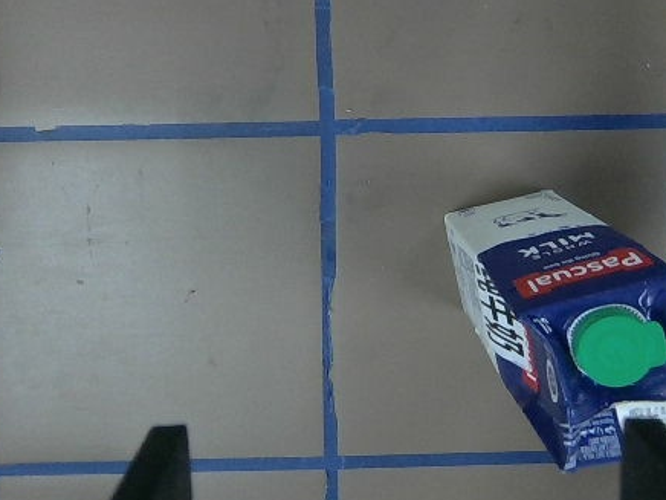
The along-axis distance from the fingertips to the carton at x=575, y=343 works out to 127 mm.
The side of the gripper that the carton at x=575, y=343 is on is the right.
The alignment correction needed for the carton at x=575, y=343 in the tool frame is 80 mm right and 22 mm down.
